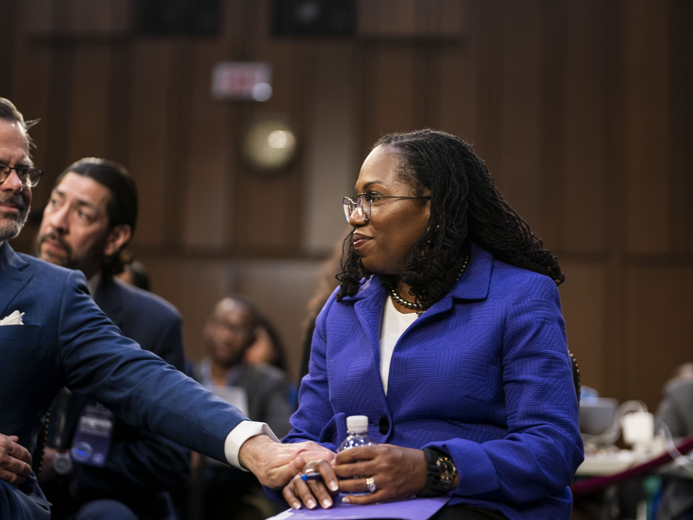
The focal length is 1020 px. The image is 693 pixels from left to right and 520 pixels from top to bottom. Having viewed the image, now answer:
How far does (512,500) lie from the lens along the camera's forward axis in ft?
5.80

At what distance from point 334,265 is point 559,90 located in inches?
156

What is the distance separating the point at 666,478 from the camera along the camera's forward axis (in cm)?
402

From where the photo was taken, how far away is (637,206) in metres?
7.19

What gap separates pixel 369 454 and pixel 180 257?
589cm

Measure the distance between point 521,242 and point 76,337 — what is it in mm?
974

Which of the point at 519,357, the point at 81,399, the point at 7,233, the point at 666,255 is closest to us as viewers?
the point at 519,357

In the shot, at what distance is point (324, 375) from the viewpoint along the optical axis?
6.83ft

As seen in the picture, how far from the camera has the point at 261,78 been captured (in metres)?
7.42

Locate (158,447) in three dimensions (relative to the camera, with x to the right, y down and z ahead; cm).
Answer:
(-48, 48, 263)

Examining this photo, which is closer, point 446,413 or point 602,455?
point 446,413

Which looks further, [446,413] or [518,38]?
[518,38]

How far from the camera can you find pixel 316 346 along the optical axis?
212 cm

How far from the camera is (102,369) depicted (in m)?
2.20

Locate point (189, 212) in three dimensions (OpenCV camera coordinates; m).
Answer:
(-1.13, -0.34, 7.43)

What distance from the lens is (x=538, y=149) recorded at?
7280mm

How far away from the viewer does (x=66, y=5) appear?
754cm

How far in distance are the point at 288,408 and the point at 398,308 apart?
239 centimetres

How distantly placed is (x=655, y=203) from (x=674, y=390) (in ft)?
8.74

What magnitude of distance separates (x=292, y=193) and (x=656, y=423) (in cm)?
325

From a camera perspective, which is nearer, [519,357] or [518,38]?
[519,357]

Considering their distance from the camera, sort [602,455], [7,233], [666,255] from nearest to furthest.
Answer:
[7,233] < [602,455] < [666,255]

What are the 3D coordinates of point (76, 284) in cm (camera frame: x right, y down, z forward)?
(-60, 5, 232)
